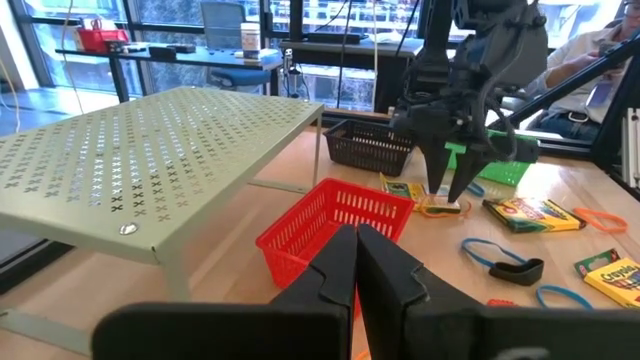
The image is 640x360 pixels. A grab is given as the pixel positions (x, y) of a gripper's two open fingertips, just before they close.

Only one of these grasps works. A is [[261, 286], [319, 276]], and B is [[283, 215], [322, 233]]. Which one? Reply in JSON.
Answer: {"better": "B", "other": "slips"}

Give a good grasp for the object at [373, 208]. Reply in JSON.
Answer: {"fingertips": [[298, 301], [304, 268]]}

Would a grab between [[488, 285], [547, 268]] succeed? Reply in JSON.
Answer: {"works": true}

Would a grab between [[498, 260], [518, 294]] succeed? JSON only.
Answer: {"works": true}

